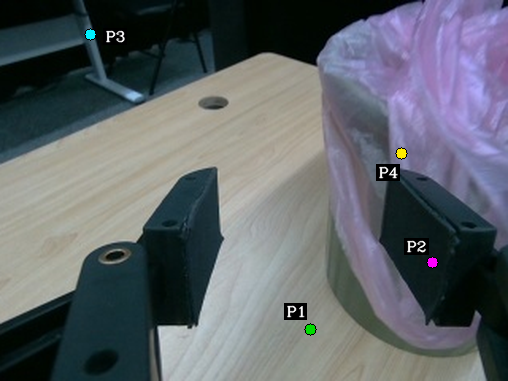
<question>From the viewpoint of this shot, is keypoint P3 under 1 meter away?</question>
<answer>No</answer>
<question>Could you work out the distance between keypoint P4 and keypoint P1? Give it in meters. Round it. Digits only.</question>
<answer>0.18</answer>
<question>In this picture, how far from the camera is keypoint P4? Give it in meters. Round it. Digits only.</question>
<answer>0.16</answer>
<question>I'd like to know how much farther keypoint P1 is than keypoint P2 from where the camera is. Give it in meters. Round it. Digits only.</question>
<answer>0.20</answer>
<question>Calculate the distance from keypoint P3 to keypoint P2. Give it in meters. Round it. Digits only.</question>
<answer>2.27</answer>
